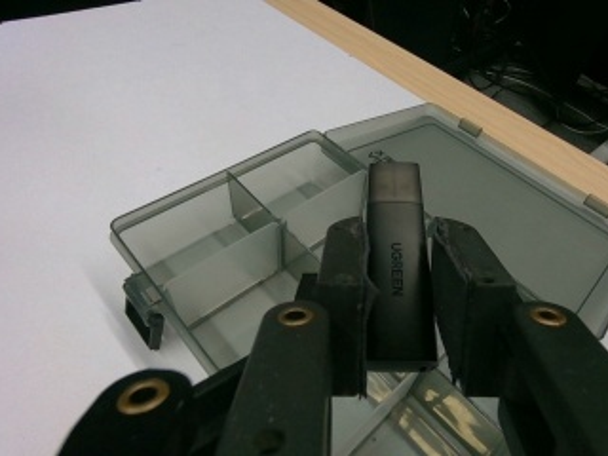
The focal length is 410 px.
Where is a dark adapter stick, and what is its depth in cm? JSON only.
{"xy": [401, 346], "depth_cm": 8.5}
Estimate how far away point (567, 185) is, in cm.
30.9
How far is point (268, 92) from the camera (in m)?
0.358
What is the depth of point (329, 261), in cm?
7.9
